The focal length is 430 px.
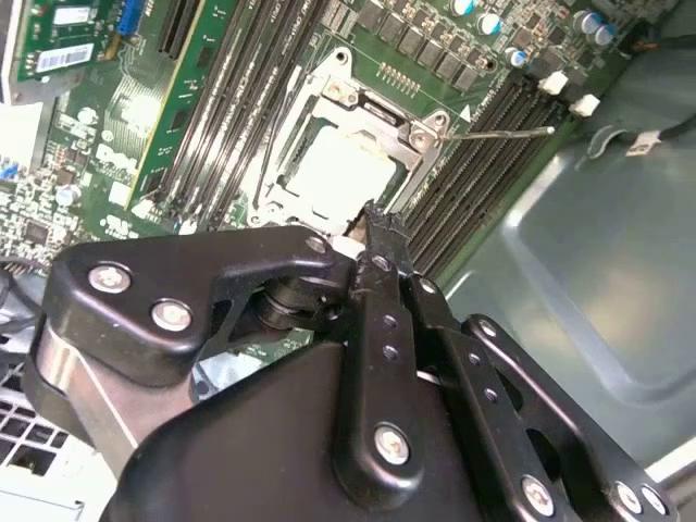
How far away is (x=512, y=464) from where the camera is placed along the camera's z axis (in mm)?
68

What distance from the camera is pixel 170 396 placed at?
0.068 meters

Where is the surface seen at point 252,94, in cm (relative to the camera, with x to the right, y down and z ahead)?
(-4.3, -7.7, 20.0)

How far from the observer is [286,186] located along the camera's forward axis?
22.1 cm

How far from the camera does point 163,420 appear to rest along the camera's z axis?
6.4cm

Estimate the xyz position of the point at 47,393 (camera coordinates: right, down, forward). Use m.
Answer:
(-0.052, 0.023, 0.074)

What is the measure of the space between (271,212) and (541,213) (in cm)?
14.0

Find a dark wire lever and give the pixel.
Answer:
(269, 145)

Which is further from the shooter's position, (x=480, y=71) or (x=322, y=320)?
(x=480, y=71)

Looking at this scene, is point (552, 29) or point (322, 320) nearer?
point (322, 320)

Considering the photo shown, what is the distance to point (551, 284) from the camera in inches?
7.59

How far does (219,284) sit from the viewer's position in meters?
0.085

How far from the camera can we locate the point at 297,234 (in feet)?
0.376

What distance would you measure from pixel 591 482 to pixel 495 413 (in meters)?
0.025

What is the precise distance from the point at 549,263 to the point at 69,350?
0.193 m

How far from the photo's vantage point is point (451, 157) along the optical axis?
0.725 feet

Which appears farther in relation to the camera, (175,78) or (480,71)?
(480,71)
